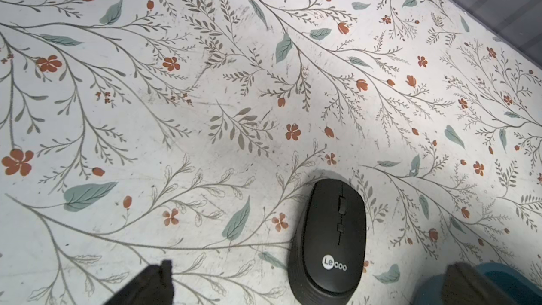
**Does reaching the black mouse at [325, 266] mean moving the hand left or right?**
That's right.

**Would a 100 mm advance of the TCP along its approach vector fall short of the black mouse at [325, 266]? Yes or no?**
No

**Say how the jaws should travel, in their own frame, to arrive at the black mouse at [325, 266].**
Move the gripper 16 mm to the right, 108 mm down and 85 mm forward.

